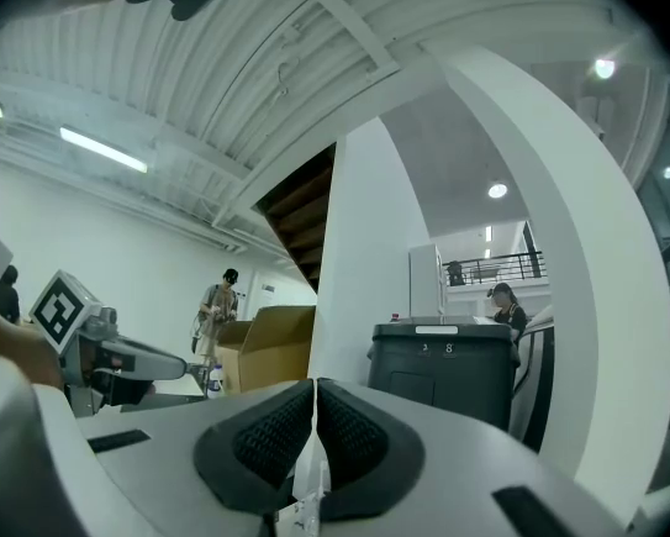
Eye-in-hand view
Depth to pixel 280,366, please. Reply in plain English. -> Seen from the camera, pixel 280,366 lies at a depth of 813 mm.
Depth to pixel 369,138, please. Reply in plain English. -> Seen from the camera, pixel 369,138 lies at a depth of 1663 mm.
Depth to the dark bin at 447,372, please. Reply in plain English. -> Seen from the camera, the dark bin at 447,372 lies at a depth of 504 mm.
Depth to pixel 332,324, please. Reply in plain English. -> Seen from the camera, pixel 332,324 lies at a depth of 798 mm.
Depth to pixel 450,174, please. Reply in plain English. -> Seen from the camera, pixel 450,174 lies at a depth of 4023 mm.
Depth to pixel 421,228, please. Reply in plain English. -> Seen from the camera, pixel 421,228 lies at a depth of 2757 mm.
